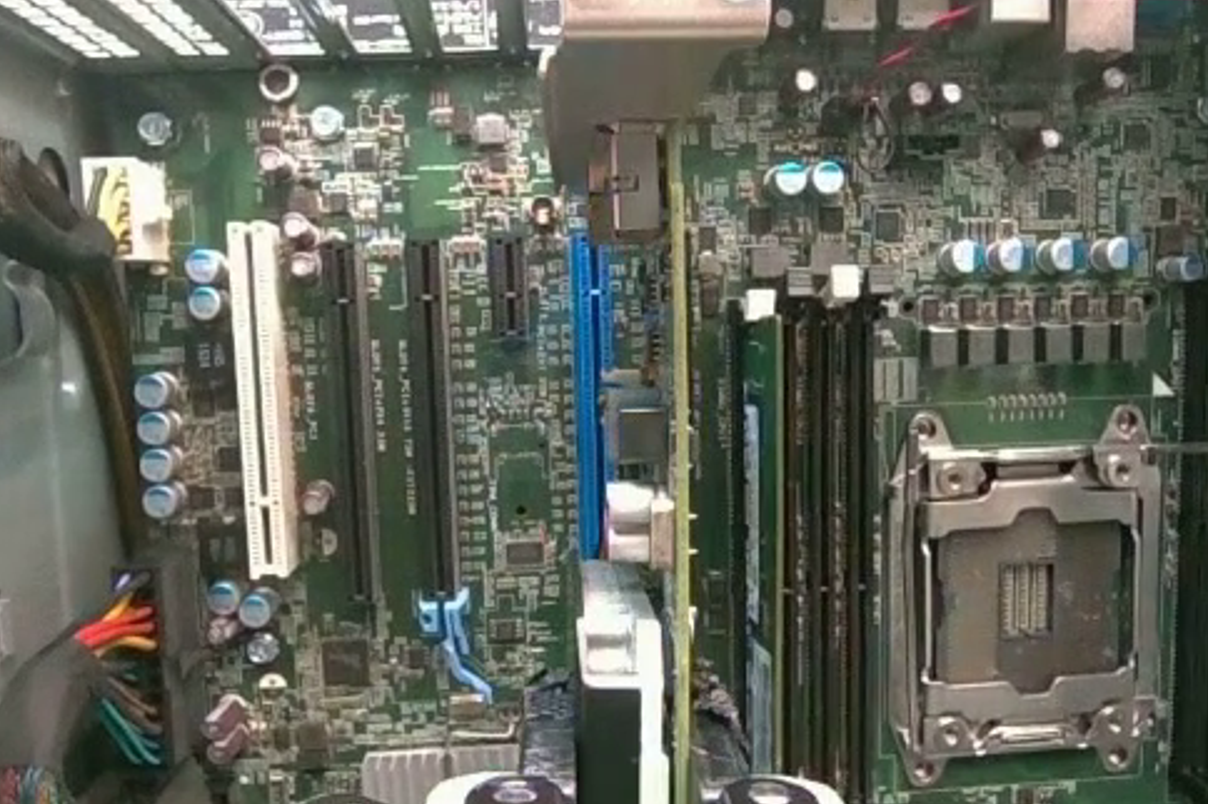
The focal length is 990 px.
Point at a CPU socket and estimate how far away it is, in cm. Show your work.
Pixel: (1019, 555)
Edge pixels: (1021, 447), (1027, 749)
Size in pixels = √((1027 - 1021)² + (749 - 447)²) = 302 px
Physical size ≈ 8.3 cm
Distance = focal length × physical size / size in pixels = 990 × 8.3 / 302 = 27.2 cm
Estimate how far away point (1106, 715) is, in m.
0.264
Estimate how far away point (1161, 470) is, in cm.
26.4
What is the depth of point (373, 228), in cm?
24.5
